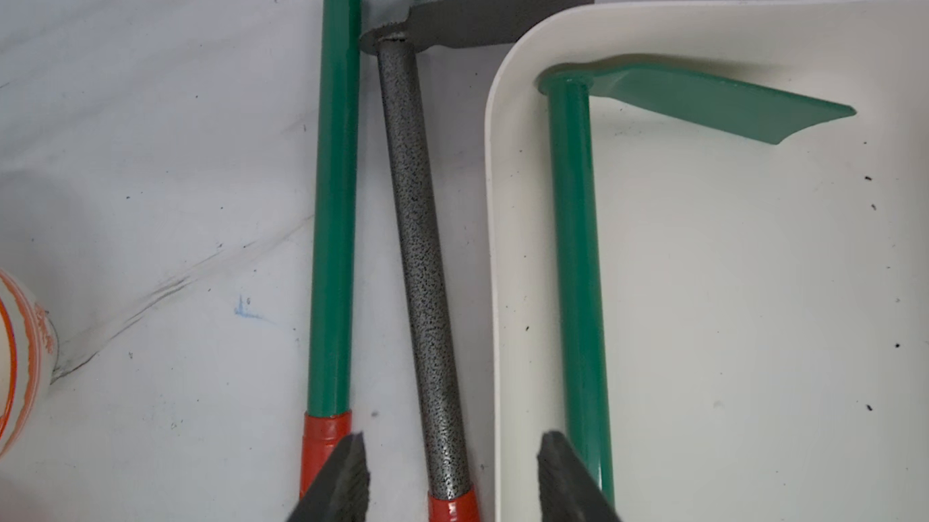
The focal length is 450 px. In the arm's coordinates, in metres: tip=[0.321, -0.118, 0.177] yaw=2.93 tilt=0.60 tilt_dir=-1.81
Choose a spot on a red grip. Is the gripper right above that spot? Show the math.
Red grip: at (456, 515)
Going straight down, the gripper lands at: (426, 338)
Gap right in the picture ≈ 0.014 m
Gap up in the picture ≈ -0.082 m
Picture right, in the arm's axes = (cos(yaw), sin(yaw)) = (cos(2.93), sin(2.93)) = (-0.978, 0.210)
Picture up, in the arm's axes = (-sin(yaw), cos(yaw)) = (-0.210, -0.978)
Move = gap right × picture right + gap up × picture up = 0.014 × (-0.978, 0.210) + (-0.082) × (-0.210, -0.978) = (0.004, 0.083) m
New position = tip + move = (0.321, -0.118) + (0.004, 0.083) = (0.325, -0.035) m
Length of the move = √(0.004² + 0.083²) = 0.083 m
Lined up (within 0.02 m)? 0.083 ≥ 0.02, so no
